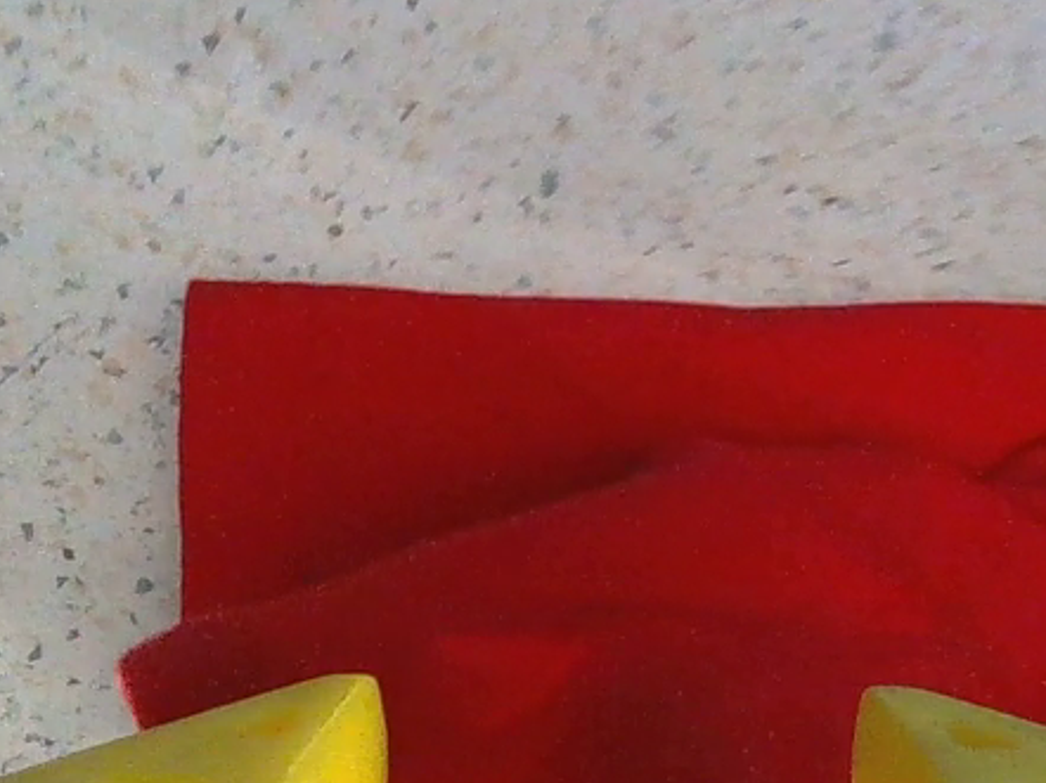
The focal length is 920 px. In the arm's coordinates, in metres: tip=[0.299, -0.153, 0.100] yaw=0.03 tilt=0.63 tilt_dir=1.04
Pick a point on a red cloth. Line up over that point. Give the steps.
Red cloth: pixel (623, 547)
Going straight down, the gripper lands at: (521, 651)
Error right in the image ≈ 0.020 m
Error up in the image ≈ 0.012 m
Image right, in the arm's axes = (cos(yaw), sin(yaw)) = (cos(0.03), sin(0.03)) = (1.000, 0.030)
Image up, in the arm's axes = (-sin(yaw), cos(yaw)) = (-0.030, 1.000)
Move = error right × image right + error up × image up = 0.020 × (1.000, 0.030) + 0.012 × (-0.030, 1.000) = (0.020, 0.013) m
Goal = tip + move = (0.299, -0.153) + (0.020, 0.013) = (0.319, -0.140) m
Length of the move = √(0.020² + 0.013²) = 0.024 m
Lined up to begin with (within 0.02 m)? 0.024 ≥ 0.02, so no
